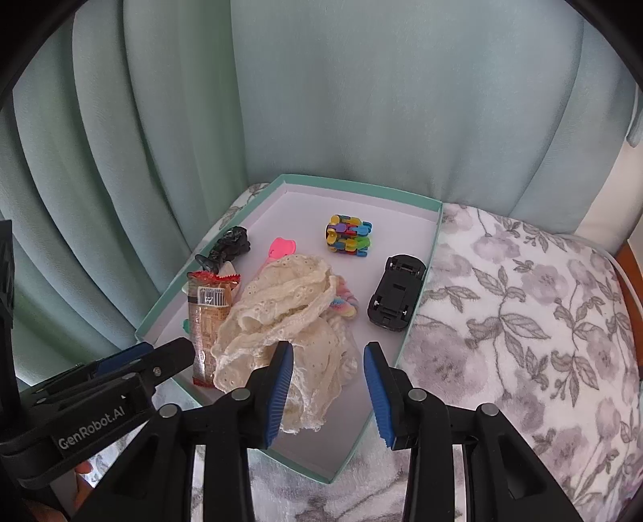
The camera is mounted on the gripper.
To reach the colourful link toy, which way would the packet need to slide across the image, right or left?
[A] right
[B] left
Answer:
A
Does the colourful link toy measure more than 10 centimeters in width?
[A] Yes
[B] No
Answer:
B
